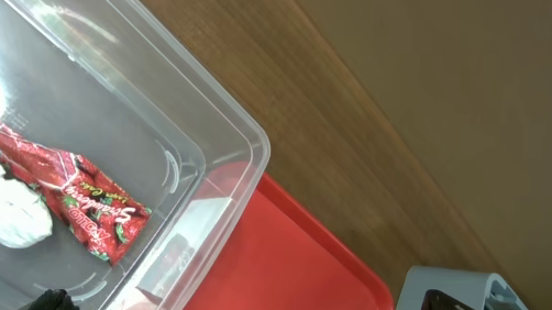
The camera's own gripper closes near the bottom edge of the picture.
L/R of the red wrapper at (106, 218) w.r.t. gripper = left
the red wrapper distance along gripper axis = 16 cm
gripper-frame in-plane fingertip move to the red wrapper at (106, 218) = 11 cm left, 7 cm down
